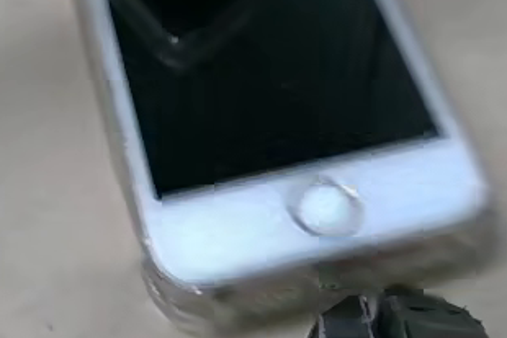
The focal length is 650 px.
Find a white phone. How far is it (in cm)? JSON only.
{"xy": [295, 160], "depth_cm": 10.6}
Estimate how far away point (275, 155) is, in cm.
10.6
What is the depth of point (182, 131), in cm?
10.7
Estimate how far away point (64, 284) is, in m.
0.106
